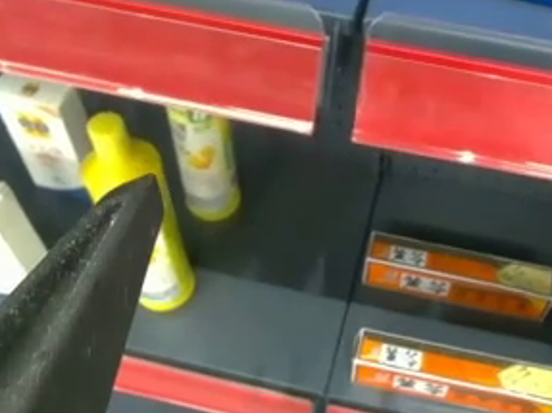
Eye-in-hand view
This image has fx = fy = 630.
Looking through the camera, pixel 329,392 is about 57.5 centimeters away.
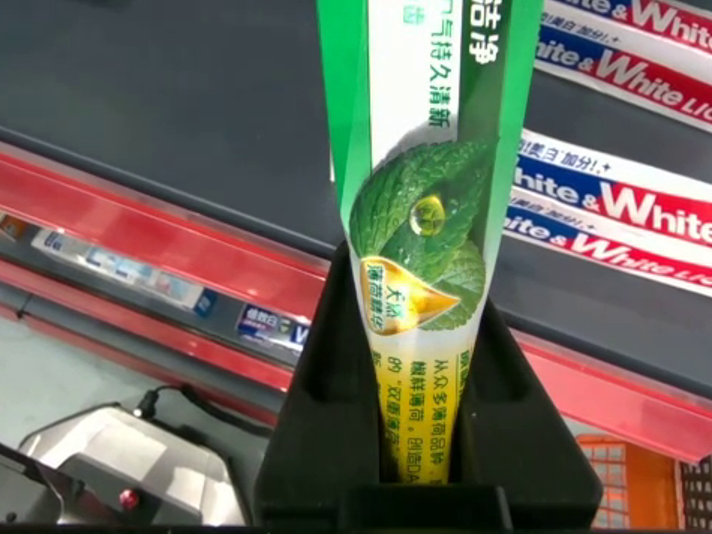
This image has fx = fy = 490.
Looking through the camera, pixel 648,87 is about 27.6 centimeters away.
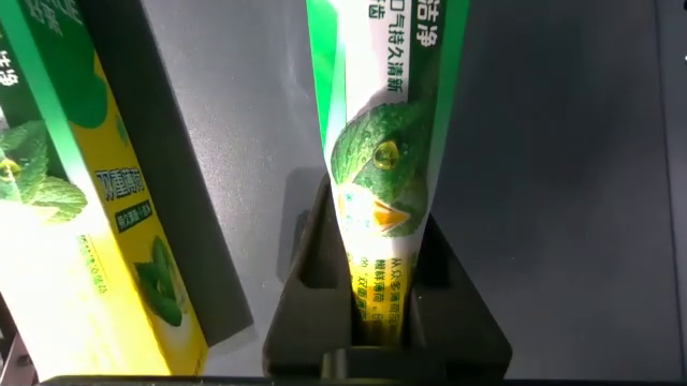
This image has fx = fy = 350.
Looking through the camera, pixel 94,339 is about 10.3 centimeters away.
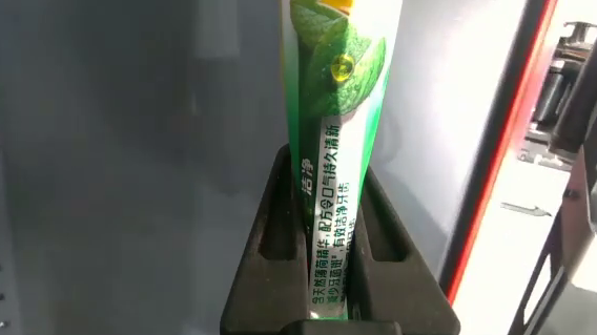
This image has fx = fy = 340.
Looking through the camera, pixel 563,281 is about 32.6 centimeters away.
